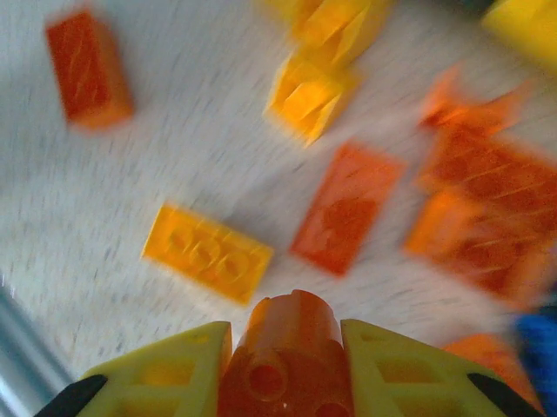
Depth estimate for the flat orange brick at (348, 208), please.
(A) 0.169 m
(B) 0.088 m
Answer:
A
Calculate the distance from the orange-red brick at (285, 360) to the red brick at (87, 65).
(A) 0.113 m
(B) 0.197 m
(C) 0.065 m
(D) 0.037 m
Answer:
B
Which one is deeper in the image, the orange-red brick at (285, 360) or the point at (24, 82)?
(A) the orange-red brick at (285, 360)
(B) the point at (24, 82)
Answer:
B
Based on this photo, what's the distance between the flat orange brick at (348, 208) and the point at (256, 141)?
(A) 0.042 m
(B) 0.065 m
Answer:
B
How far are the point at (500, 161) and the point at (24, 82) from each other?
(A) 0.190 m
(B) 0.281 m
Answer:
B
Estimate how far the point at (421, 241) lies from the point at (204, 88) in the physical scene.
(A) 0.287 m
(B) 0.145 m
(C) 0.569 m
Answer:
B
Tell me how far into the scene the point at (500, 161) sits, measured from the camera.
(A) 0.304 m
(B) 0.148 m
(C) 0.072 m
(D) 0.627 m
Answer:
B
